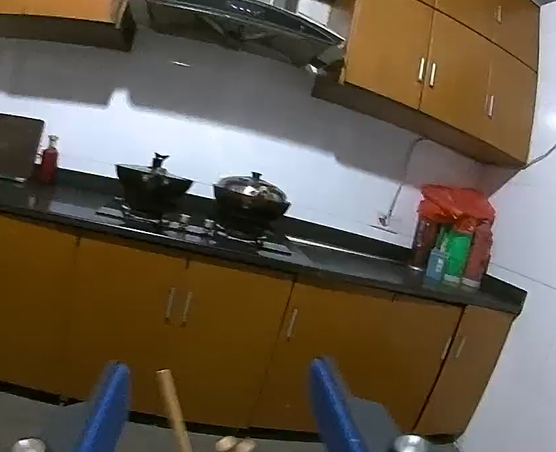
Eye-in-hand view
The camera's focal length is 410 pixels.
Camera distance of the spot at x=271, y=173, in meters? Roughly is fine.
1.97 m or so.
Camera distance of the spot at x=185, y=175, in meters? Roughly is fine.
1.87 m or so.
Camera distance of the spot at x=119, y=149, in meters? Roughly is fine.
1.78 m or so.
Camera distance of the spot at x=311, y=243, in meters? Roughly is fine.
1.97 m or so.
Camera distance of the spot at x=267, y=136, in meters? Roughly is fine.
1.94 m or so.
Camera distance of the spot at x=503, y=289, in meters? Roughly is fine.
1.88 m or so.
